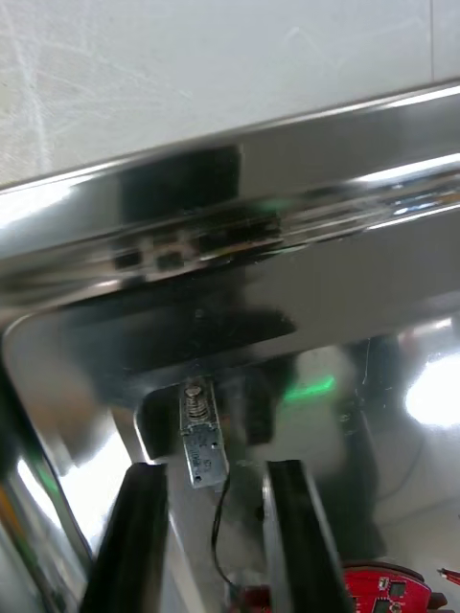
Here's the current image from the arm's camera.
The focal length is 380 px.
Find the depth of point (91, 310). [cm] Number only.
9.7
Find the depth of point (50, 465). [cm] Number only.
11.0
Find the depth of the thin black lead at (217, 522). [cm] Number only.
12.3
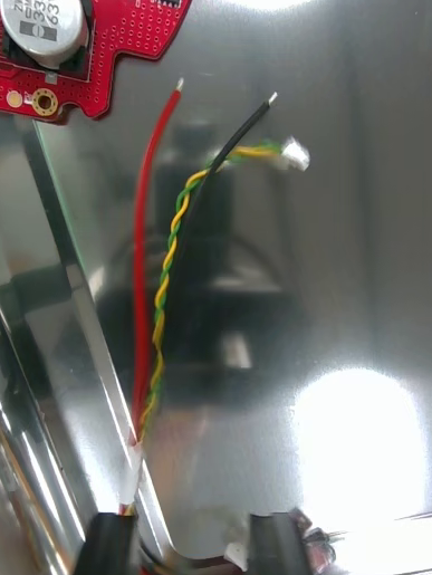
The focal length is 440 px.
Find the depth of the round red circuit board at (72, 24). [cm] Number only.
8.8
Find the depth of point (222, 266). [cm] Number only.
12.3
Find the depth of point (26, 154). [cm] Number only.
11.4
